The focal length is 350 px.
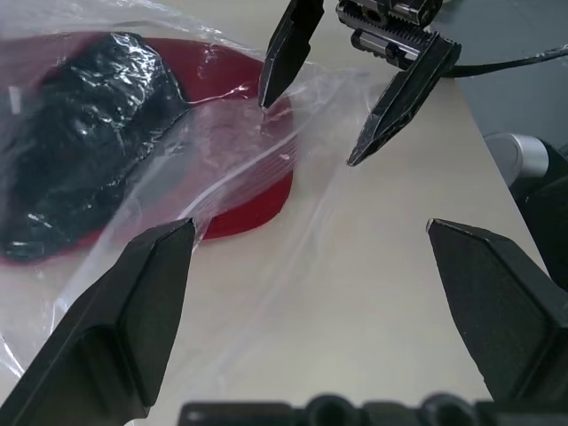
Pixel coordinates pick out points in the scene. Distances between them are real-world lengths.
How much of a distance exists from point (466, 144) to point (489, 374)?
9.78 inches

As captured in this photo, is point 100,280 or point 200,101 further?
point 200,101

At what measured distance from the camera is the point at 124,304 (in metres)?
0.06

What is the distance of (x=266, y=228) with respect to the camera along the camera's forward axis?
0.23 meters

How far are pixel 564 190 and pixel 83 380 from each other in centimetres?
44.4

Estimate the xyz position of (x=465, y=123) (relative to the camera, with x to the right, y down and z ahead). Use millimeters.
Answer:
(151, -76, 289)

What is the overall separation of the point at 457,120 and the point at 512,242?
249 mm

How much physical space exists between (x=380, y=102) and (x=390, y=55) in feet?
0.13

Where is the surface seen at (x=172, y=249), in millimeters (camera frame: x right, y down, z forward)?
(-27, 8, 84)

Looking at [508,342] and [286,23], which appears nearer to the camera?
[508,342]

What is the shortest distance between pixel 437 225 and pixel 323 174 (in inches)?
6.46

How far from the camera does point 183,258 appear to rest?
0.304 feet

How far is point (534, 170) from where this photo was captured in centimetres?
39.0

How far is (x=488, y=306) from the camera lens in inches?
2.93

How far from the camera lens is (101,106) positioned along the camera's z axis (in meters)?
0.23

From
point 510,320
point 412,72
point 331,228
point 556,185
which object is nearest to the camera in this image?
point 510,320

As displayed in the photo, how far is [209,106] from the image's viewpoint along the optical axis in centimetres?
25.7

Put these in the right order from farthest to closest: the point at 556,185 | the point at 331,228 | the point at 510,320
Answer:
1. the point at 556,185
2. the point at 331,228
3. the point at 510,320

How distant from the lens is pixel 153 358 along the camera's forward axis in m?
0.07

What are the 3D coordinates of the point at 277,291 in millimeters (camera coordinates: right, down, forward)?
(-4, 48, 216)

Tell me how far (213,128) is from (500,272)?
21.7 centimetres

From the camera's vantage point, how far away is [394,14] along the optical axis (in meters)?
0.17

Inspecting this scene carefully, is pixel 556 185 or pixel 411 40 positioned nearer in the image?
pixel 411 40
